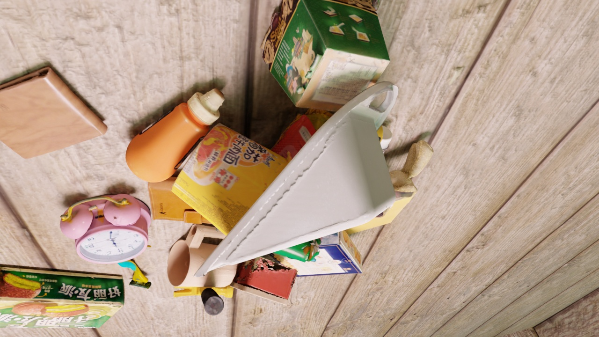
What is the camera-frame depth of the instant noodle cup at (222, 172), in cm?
56.7
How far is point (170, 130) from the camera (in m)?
0.507
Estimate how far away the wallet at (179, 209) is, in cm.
67.6
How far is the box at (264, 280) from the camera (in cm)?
81.4
